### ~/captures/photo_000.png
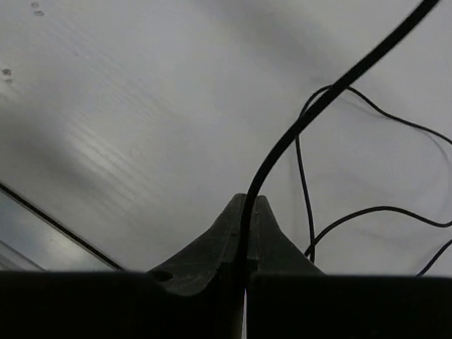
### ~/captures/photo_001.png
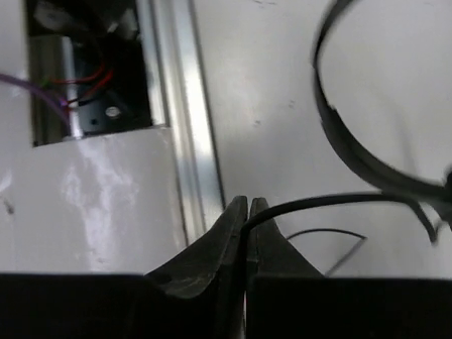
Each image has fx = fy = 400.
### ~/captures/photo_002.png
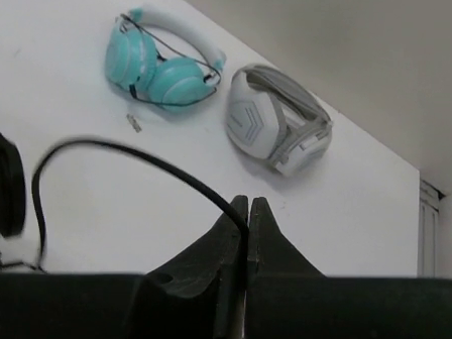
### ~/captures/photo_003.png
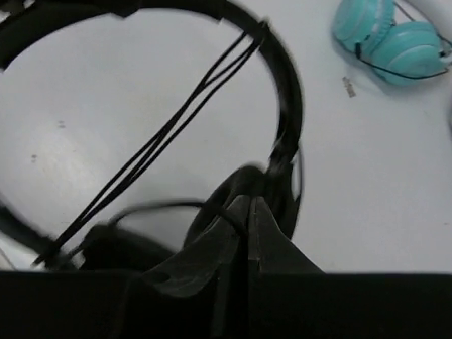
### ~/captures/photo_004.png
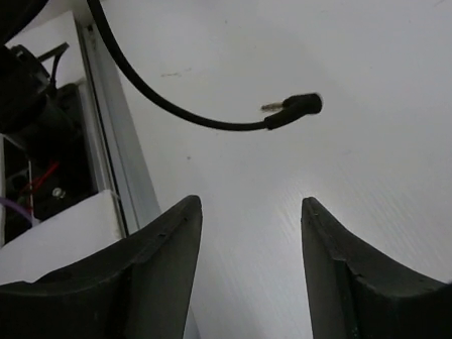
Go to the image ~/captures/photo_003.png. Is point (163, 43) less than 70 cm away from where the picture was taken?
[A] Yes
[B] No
[A]
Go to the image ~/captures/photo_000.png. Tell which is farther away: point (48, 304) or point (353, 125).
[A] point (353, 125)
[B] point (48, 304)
[A]
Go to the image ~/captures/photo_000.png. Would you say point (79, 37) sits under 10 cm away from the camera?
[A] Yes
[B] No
[B]
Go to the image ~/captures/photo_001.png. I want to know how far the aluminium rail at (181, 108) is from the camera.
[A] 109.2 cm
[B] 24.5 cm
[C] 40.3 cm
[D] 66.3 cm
[C]
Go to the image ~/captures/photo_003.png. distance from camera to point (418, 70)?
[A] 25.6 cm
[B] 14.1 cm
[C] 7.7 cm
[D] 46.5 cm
[D]
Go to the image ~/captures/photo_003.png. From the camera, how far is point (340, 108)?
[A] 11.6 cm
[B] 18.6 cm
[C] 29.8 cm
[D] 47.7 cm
[D]
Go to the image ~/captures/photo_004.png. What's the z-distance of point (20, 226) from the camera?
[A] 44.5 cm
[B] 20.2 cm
[A]
